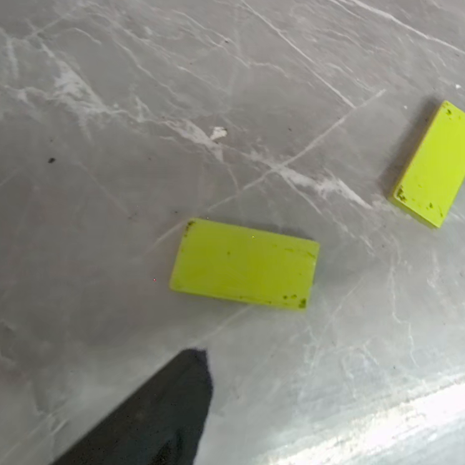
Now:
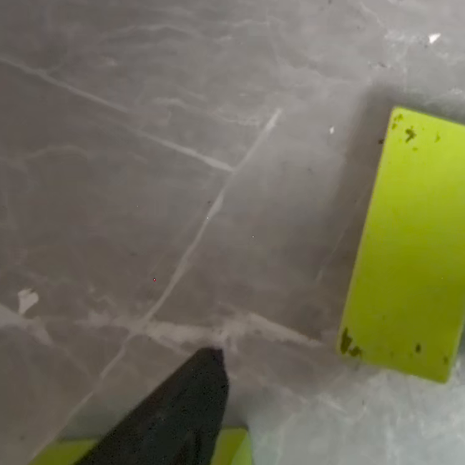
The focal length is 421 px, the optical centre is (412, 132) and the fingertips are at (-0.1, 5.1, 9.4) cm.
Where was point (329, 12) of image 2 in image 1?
[417, 59]
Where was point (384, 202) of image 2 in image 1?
[431, 136]
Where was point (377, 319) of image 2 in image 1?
[416, 185]
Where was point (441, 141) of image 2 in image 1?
[460, 119]
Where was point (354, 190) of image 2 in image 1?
[407, 138]
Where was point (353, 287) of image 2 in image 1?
[409, 168]
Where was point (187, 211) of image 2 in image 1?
[325, 118]
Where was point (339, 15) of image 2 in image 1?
[421, 62]
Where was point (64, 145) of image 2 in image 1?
[275, 65]
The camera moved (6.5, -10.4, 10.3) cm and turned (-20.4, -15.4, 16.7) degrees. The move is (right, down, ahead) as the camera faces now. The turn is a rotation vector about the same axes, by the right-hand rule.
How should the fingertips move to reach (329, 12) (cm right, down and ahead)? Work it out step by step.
In image 1: (417, 59)
Lens distortion: small
Corrected for the turn = (417, 59) rotated by (20.4, 15.4, -16.7) degrees = (492, -134)
Shift in x = 492 - 329 = 163 px
Pixels from centre = 492 - 412 = 80 px
Depth = (focal length * move right - pixels from centre * move ahead) / shift = (421 * 6.5 - 80 * 10.3) / 163 = (2736.5 - 824) / 163 = 1912.5 / 163 = 11.7 cm
Right of the camera ≈ -2.3 cm
Down from the camera ≈ -3.1 cm
Offset = (right, down, depth) - fingertips = (-2.3, -3.1, 11.7) - (-0.1, 5.1, 9.4) = (-2.2, -8.2, 2.3) cm
If I closed now, would that point be between the fingertips? no
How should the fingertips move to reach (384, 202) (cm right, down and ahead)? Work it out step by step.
In image 1: (431, 136)
Lens distortion: small
Corrected for the turn = (431, 136) rotated by (20.4, 15.4, -16.7) degrees = (530, -47)
Shift in y = -47 - 202 = -249 px
Pixels from centre = -47 - 132 = -179 px
Depth = (focal length * move down - pixels from centre * move ahead) / shift = (421 * (-10.4) - (-179) * 10.3) / (-249) = (-4378.4 - (-1843.7)) / (-249) = -2534.7 / (-249) = 10.2 cm
Right of the camera = (x - centre x) * depth / focal length = (384 - 412) * 10.2 / 421 = -0.7 cm
Down from the camera = (y - centre y) * depth / focal length = (202 - 132) * 10.2 / 421 = 1.7 cm
Offset = (right, down, depth) - fingertips = (-0.7, 1.7, 10.2) - (-0.1, 5.1, 9.4) = (-0.6, -3.4, 0.8) cm
If I closed now, would that point be between the fingertips? no
